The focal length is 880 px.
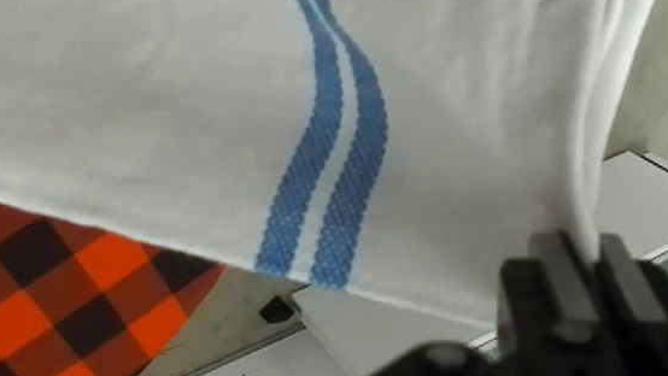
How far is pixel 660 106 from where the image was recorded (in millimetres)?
1906

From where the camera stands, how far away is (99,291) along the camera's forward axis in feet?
2.164

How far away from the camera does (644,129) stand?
1.914 meters

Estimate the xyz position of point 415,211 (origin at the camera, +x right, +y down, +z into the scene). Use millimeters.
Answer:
(17, 5, 188)

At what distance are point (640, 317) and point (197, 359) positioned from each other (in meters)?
1.603

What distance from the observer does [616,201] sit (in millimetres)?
1883

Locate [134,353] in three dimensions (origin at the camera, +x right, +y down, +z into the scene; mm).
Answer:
(-154, 129, 702)

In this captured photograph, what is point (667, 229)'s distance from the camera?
1.800m

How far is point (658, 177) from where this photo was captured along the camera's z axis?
75.79 inches

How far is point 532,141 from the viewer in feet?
0.560

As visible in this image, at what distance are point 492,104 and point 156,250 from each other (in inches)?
20.37

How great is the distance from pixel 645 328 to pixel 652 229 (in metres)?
1.788

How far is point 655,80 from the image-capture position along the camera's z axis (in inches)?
73.12

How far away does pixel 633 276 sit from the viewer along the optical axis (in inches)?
5.76

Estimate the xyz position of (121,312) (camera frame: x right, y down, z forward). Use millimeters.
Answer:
(-158, 94, 678)
